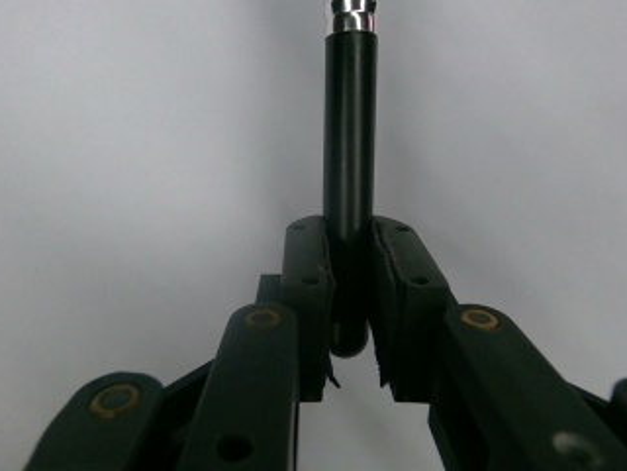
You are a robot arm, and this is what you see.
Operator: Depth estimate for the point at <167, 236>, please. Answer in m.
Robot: 0.13 m
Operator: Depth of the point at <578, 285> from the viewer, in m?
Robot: 0.14 m
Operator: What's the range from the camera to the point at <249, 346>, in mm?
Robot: 62 mm
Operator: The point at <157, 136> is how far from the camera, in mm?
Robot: 127 mm
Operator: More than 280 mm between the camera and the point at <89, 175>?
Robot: no
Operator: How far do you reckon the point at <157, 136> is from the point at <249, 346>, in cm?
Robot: 9 cm
